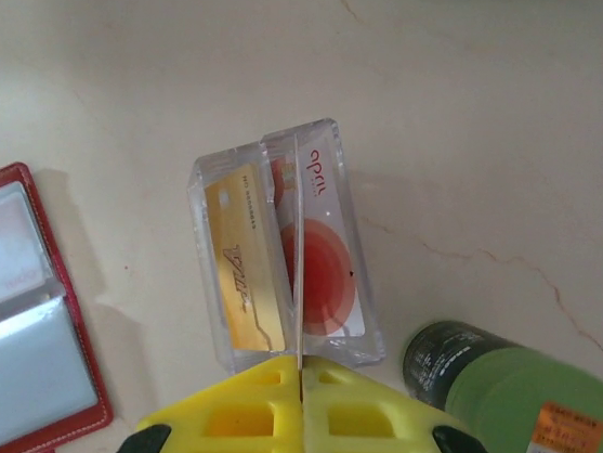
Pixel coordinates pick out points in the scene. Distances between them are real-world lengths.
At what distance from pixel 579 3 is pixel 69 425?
36.5cm

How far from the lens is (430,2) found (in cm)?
24.5

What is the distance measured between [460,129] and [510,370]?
0.147 metres

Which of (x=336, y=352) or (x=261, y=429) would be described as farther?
(x=336, y=352)

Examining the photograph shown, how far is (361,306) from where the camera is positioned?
0.570 ft

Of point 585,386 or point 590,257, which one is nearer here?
point 585,386

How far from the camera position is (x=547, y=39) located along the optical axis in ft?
0.788

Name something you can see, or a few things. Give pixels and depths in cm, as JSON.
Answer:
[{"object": "credit cards", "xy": [241, 264], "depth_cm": 20.3}, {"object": "green can", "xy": [514, 401], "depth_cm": 12.6}]

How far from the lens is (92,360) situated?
0.762 feet

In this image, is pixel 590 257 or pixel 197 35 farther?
pixel 197 35

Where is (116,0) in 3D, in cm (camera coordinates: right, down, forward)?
(-11.2, -13.7, 25.3)

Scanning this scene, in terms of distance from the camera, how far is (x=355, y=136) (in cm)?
24.0

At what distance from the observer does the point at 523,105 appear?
0.237 m

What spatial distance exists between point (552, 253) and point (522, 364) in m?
0.122

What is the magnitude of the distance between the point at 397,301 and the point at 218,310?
9.8 centimetres

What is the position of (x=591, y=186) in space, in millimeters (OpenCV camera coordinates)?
(158, -22, 232)

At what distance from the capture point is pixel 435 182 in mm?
235

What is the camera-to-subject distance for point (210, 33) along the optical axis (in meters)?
0.249
